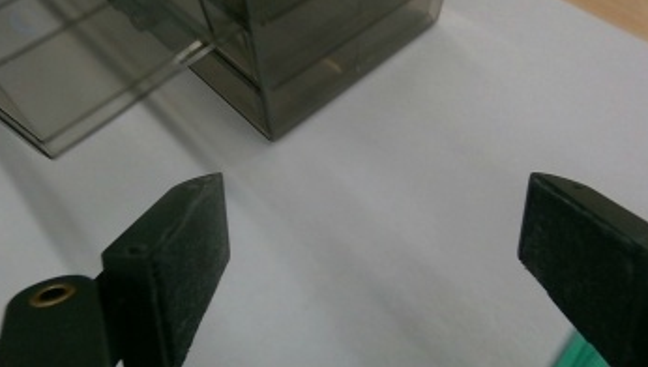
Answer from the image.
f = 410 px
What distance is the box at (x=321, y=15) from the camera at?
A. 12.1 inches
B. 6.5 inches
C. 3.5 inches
B. 6.5 inches
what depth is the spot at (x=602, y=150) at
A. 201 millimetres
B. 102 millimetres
A. 201 millimetres
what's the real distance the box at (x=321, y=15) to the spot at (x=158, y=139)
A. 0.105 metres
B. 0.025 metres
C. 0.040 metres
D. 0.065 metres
A. 0.105 metres
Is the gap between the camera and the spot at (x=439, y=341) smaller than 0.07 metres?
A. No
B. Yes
A. No
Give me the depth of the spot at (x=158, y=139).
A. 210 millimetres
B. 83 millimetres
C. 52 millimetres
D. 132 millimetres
A. 210 millimetres
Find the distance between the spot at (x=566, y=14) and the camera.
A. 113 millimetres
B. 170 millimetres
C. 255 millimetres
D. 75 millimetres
C. 255 millimetres
